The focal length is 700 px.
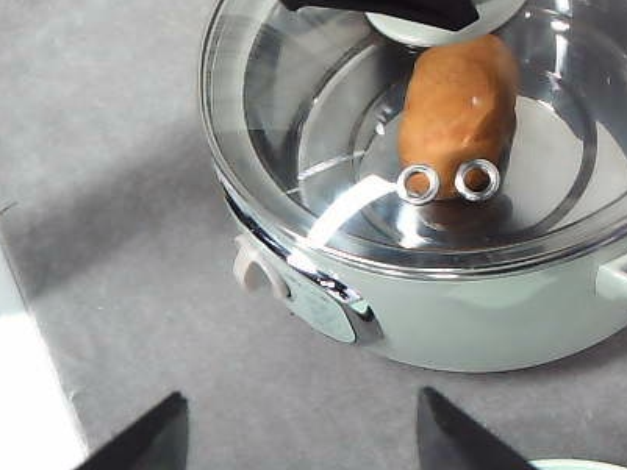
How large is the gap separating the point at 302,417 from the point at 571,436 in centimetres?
14.0

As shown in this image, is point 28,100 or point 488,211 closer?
point 488,211

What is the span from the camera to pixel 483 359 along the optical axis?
13.18 inches

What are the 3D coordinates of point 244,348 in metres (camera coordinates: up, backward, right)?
(-0.068, -0.421, -0.041)

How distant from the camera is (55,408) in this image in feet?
1.43

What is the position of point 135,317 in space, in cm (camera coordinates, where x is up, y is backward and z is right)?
(-5.3, -44.9, -11.4)

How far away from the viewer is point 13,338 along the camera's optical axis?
0.47 meters

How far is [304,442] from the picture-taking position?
387mm

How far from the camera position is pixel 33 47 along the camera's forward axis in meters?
0.59

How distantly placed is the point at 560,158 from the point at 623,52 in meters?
0.06

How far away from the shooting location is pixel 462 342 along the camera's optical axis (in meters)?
0.32

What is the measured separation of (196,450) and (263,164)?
6.88 inches

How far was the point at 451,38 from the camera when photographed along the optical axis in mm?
283

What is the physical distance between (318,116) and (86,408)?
0.745 ft

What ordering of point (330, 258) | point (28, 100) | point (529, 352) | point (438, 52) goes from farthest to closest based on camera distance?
point (28, 100) → point (438, 52) → point (529, 352) → point (330, 258)

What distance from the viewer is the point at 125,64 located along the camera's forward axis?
55.5 centimetres

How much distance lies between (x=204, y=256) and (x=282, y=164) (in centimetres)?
11.3

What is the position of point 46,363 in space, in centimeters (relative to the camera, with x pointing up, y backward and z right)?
(-8.3, -45.3, -17.2)

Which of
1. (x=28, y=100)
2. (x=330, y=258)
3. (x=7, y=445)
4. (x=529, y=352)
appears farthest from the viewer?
(x=28, y=100)

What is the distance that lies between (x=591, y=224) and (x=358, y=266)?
0.289 feet

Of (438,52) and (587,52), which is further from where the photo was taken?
(587,52)

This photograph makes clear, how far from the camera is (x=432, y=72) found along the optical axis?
35.3cm

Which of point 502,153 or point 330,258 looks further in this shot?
point 502,153
